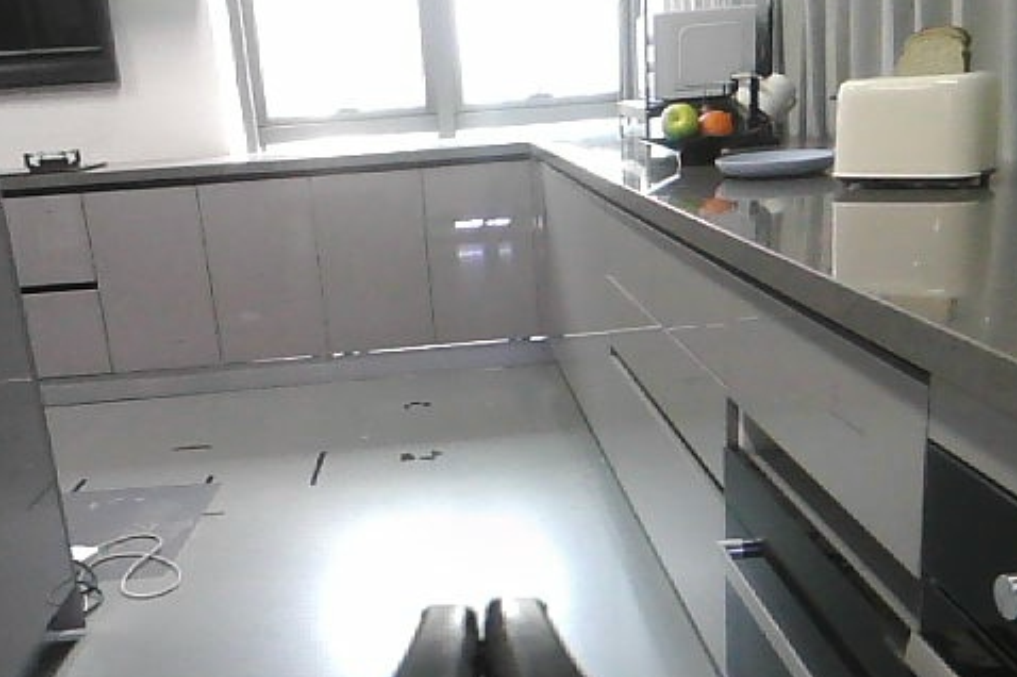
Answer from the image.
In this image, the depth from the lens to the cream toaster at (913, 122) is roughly 1.5 metres.
